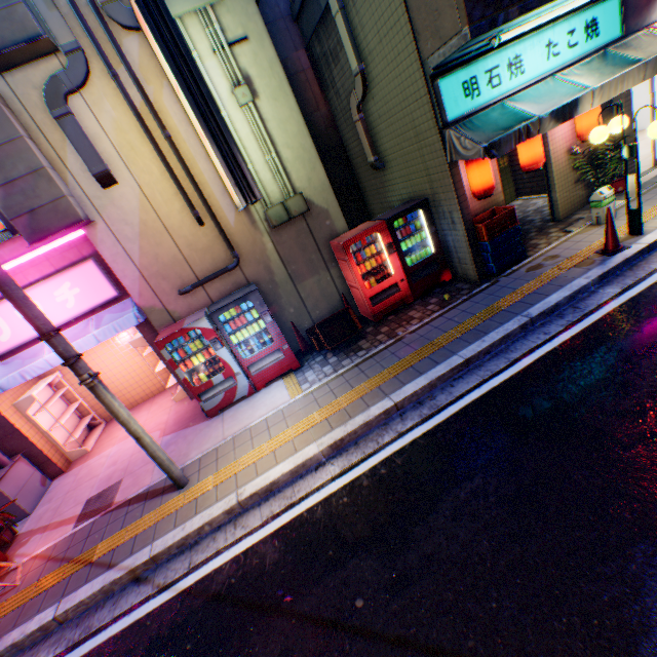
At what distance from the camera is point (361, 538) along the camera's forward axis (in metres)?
3.77

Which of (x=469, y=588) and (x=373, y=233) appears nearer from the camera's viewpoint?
(x=469, y=588)

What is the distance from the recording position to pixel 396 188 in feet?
27.9

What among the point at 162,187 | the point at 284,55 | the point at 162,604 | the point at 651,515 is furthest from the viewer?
the point at 284,55

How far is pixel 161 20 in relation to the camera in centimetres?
470

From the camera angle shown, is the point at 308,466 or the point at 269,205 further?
the point at 269,205

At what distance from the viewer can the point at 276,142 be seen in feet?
23.0

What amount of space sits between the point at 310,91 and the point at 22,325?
9148mm

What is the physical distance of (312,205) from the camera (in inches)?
299

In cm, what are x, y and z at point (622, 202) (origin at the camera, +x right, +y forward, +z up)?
(700, 782, 299)

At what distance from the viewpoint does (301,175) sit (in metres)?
7.34

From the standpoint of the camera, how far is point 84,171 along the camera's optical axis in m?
6.17

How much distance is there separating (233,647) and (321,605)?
3.31ft

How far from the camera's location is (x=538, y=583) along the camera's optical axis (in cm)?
279

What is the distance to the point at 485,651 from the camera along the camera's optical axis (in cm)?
258

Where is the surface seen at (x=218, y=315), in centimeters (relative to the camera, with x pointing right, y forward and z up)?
(-225, 670, 26)

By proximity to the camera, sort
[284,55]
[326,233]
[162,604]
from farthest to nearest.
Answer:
1. [284,55]
2. [326,233]
3. [162,604]

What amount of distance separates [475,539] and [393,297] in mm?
5365

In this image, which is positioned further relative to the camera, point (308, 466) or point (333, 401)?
point (333, 401)

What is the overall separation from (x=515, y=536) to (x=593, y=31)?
9.17 meters

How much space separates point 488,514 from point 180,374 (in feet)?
19.3

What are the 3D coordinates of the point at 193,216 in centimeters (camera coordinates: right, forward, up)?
(-278, 676, 231)

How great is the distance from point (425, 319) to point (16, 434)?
967cm
